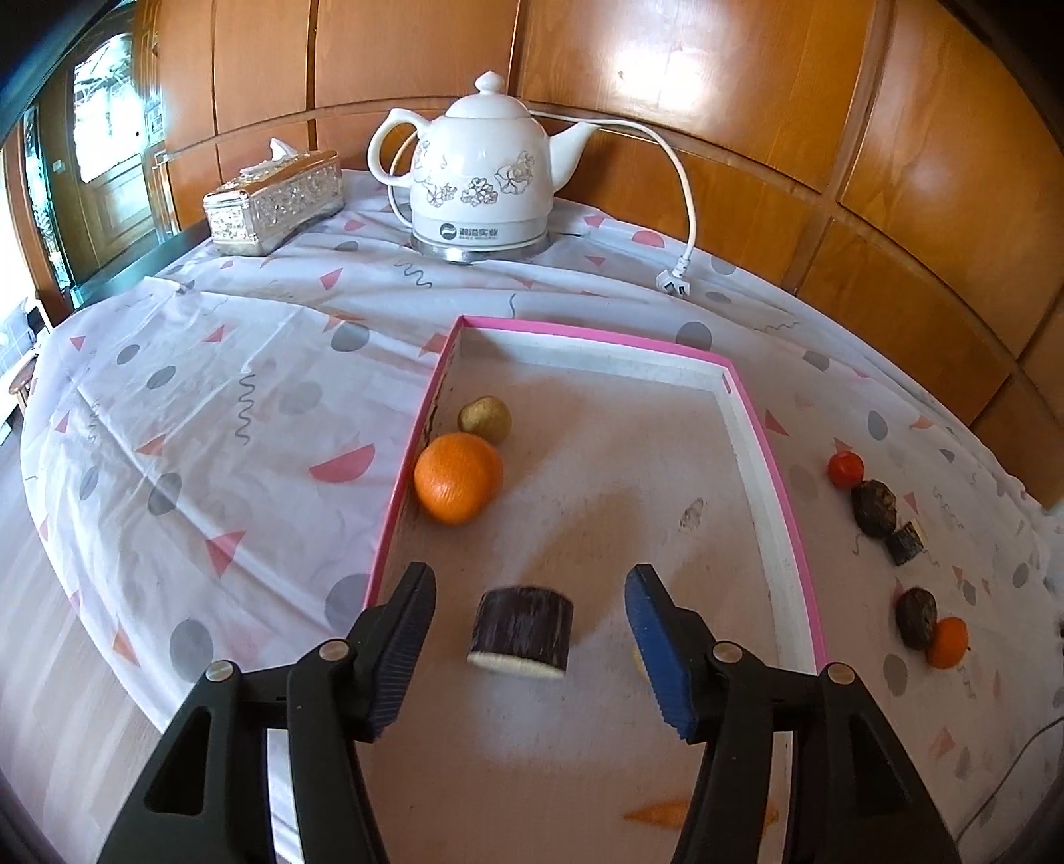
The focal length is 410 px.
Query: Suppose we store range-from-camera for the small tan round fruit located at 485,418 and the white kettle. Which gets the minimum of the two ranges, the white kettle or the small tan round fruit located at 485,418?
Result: the small tan round fruit
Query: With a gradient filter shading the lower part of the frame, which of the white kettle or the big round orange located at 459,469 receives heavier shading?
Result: the big round orange
